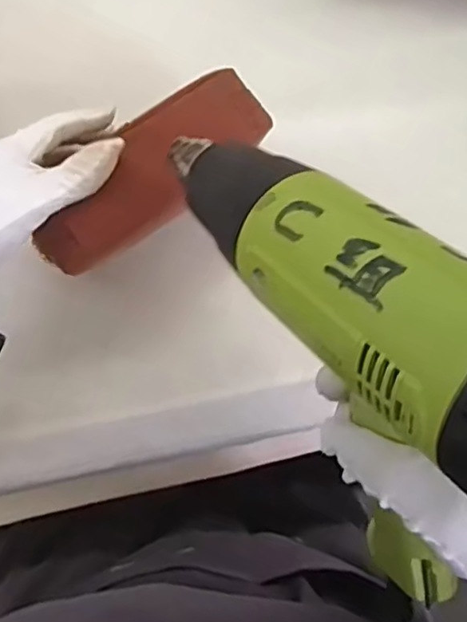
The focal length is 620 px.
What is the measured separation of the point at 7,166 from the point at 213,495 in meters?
0.45

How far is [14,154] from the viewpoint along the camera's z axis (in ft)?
1.32

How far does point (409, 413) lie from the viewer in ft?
0.71

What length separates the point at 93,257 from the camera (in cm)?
42.6

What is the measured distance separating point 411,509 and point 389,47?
52.7 centimetres

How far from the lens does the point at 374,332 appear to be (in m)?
0.23

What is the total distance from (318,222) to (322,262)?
0.068 feet

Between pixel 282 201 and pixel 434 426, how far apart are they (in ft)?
0.40

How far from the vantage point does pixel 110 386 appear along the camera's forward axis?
1.631ft

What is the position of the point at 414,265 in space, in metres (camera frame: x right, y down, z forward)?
(0.068, -0.018, 0.226)

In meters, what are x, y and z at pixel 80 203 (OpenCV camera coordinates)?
(-0.102, -0.074, 0.418)

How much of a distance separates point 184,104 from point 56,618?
1.010 ft

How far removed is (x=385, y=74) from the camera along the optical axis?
633 millimetres

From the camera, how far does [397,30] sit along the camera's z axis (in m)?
0.63

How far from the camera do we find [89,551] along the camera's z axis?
56.2 centimetres

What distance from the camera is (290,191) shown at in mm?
278

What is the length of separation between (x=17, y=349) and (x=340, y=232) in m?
0.34

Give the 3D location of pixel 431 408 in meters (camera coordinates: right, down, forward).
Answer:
(0.066, 0.031, 0.207)
